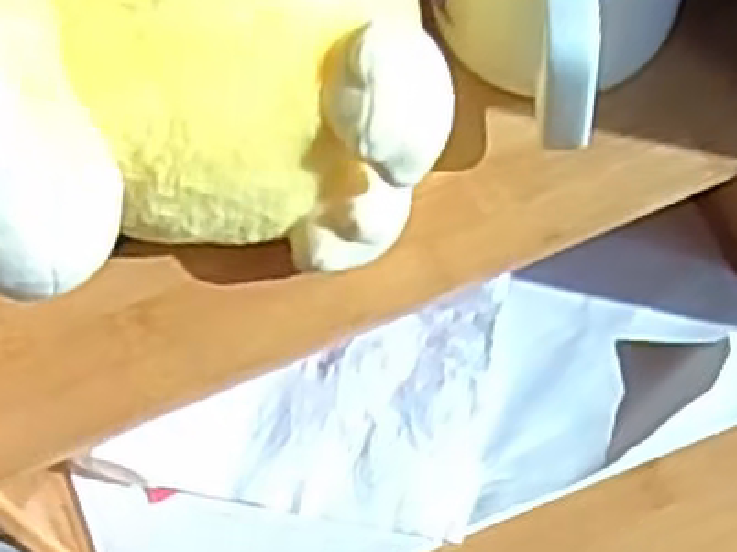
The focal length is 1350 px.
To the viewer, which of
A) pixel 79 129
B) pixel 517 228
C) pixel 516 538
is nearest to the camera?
pixel 79 129

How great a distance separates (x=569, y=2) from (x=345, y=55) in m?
0.08

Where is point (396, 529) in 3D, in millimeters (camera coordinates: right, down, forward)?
(12, 107, 562)

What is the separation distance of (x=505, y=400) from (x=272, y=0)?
253 millimetres

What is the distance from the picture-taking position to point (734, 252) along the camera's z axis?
0.63 meters

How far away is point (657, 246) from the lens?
2.019 feet

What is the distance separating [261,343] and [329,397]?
0.11 metres

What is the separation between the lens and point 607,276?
2.018 ft

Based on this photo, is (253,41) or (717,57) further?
(717,57)

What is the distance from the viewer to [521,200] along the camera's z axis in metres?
0.49

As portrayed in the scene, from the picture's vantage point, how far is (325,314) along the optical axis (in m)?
0.48

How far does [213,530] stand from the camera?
0.56 metres

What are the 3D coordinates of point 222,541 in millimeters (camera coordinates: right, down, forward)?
(-62, 113, 563)

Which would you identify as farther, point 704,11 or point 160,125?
point 704,11

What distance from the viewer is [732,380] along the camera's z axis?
23.01 inches

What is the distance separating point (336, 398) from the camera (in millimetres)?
583

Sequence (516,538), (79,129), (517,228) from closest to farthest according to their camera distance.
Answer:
(79,129) → (517,228) → (516,538)

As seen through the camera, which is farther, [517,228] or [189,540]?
[189,540]

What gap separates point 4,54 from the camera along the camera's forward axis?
0.38 metres

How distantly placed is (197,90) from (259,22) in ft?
0.09

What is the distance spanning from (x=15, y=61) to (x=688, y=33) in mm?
265

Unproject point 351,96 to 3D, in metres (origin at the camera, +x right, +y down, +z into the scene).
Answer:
(-0.005, -0.053, 0.402)

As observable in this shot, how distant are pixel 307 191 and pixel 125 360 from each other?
95 millimetres
